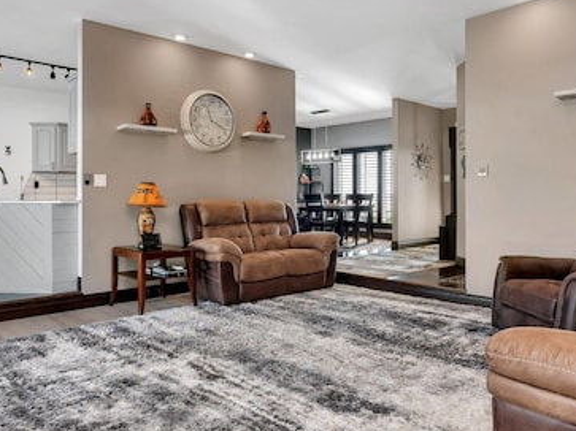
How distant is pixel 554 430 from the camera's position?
1.30 metres

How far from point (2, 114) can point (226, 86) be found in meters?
3.76

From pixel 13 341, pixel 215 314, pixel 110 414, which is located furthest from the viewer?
pixel 215 314

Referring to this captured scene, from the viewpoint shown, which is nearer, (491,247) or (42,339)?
(42,339)

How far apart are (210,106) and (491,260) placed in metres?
3.38

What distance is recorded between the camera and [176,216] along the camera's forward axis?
545cm

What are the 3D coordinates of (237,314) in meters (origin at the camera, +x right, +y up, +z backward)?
(-0.43, -0.85, -4.26)

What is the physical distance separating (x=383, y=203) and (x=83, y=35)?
25.0 ft

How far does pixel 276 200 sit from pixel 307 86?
96.1 inches

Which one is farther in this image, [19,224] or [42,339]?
[19,224]

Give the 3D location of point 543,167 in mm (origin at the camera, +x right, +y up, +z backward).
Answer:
(2223, 420, -4277)

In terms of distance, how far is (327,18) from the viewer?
15.8 ft

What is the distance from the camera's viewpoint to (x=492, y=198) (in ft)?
15.1

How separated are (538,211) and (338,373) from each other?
2.58 m

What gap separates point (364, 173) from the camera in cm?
1121

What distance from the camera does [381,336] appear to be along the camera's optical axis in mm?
3564

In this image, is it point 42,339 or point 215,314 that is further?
point 215,314

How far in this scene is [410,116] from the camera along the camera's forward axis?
880 centimetres

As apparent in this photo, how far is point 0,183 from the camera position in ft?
24.3

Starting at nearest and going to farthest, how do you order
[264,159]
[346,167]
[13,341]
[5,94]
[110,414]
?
[110,414]
[13,341]
[264,159]
[5,94]
[346,167]

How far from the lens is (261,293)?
4739 mm

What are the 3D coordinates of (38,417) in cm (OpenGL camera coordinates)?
(-116, -94, -232)

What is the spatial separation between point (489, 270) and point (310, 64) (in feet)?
11.2
